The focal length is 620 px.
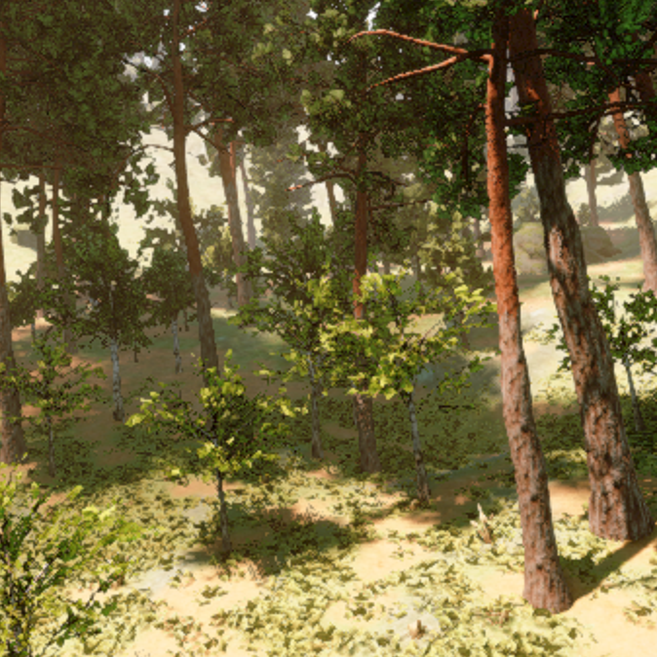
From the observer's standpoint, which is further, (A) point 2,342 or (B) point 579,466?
(A) point 2,342

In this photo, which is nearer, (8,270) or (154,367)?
(154,367)

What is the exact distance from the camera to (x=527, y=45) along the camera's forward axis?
15721mm

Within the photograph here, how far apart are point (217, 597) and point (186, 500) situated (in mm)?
6605

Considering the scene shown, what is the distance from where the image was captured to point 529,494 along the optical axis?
47.7 ft

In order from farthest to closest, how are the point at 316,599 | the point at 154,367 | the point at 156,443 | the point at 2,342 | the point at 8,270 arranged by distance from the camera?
the point at 8,270, the point at 154,367, the point at 156,443, the point at 2,342, the point at 316,599

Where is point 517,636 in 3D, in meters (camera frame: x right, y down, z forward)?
(3.57, 5.86, 14.19)

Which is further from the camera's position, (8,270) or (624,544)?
(8,270)

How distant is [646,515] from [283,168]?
5899 centimetres

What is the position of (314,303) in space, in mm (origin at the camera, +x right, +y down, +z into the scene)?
(-649, -1133, 24929)

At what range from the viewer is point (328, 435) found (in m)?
29.7

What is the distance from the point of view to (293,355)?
24157 millimetres

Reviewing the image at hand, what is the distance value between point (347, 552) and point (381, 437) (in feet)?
37.7

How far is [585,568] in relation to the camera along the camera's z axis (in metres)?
16.1

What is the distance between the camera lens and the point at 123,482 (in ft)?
80.9

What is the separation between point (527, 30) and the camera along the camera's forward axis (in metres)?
15.7

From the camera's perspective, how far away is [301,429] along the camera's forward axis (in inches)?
1191

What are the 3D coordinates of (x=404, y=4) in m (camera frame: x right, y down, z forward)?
(1.92, -8.16, 14.90)

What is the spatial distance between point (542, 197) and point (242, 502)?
13.8 metres

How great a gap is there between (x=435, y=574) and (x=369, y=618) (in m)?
2.24

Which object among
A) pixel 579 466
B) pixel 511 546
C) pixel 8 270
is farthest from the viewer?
pixel 8 270

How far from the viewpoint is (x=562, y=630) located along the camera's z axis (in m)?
14.3

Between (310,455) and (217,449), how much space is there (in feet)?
35.4
